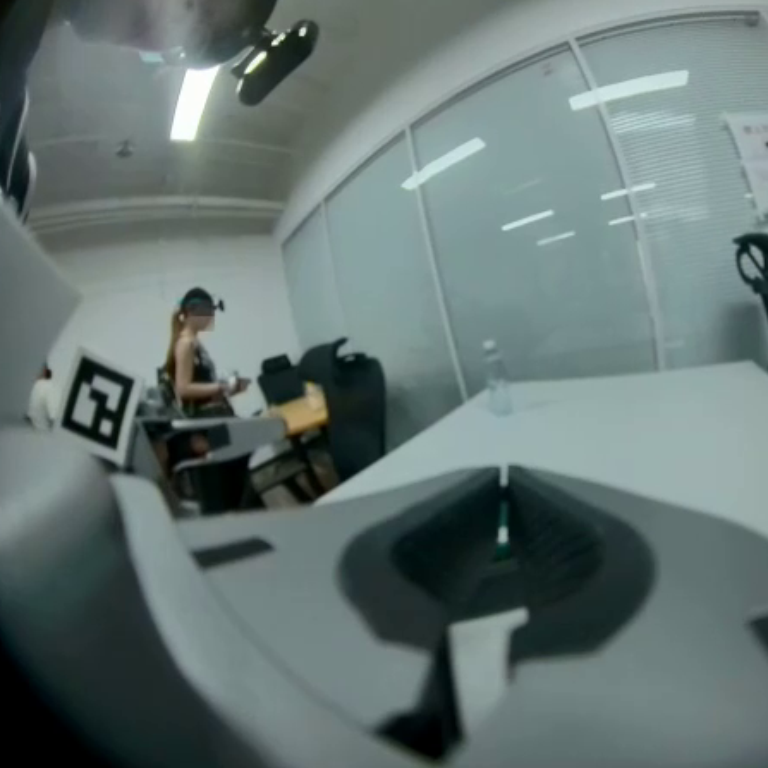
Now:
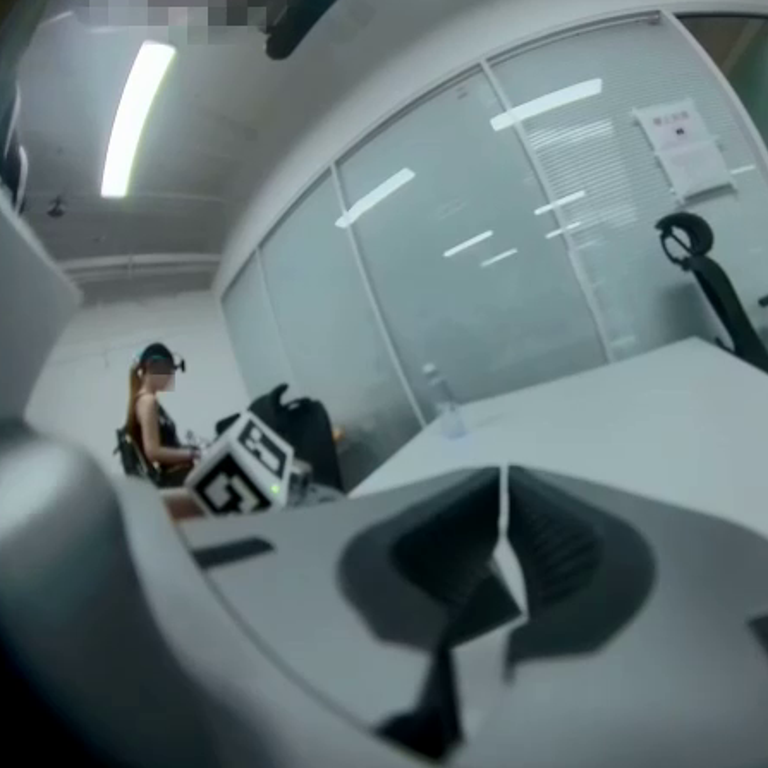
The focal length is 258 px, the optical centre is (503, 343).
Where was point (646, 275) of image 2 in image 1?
[714, 287]
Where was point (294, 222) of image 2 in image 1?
[361, 179]
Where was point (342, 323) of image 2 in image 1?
[399, 284]
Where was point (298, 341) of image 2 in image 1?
[353, 294]
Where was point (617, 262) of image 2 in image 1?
[685, 266]
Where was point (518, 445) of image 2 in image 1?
[563, 433]
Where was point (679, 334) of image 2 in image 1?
[735, 355]
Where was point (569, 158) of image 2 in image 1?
[651, 151]
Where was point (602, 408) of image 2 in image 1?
[649, 413]
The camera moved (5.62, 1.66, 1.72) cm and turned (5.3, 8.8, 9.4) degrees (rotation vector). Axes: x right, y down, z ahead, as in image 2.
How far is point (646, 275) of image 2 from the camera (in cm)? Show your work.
In image 1: (714, 287)
Lens distortion: too large to triangulate
Depth by eye ≈ 102.5 cm
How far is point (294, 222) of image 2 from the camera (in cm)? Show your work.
In image 1: (361, 179)
Lens distortion: too large to triangulate
Depth by eye ≈ 148.2 cm
